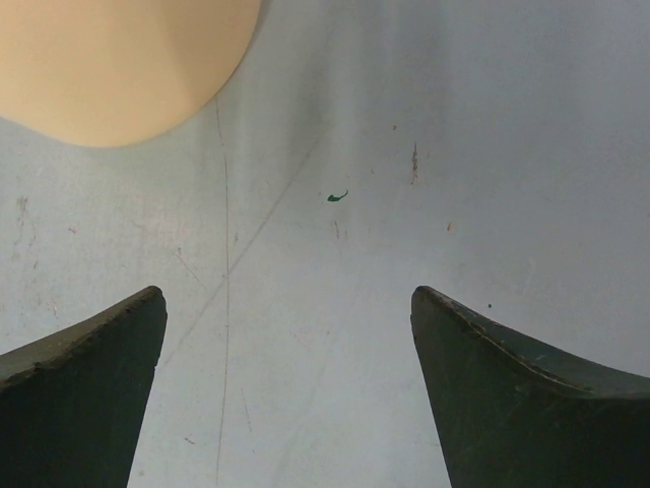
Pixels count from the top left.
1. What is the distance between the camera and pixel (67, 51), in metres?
about 0.193 metres
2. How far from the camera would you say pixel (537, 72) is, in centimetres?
about 23.9 centimetres
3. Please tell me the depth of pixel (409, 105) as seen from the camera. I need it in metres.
about 0.253 metres
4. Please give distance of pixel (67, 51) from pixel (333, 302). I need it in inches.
about 7.1 inches
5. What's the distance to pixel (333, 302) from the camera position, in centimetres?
about 23.8 centimetres
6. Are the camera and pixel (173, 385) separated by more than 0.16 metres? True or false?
true
